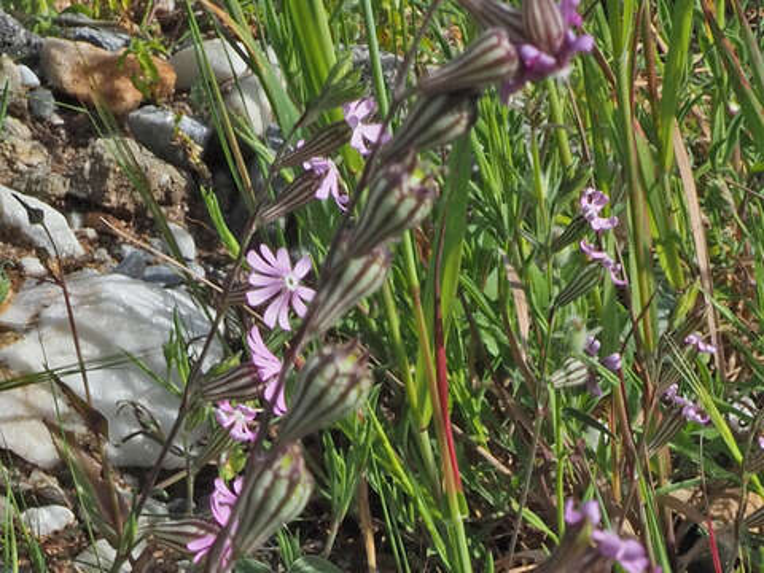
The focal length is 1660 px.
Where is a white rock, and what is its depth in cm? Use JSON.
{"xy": [215, 58], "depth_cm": 54.7}
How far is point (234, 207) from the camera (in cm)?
49.8
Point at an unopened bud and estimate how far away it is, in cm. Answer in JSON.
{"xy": [475, 66], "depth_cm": 24.6}
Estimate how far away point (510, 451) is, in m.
0.40
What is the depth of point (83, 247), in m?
0.47
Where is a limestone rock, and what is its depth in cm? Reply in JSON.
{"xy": [101, 75], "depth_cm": 52.6}
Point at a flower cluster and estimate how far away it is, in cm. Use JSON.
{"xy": [599, 226], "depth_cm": 37.7}
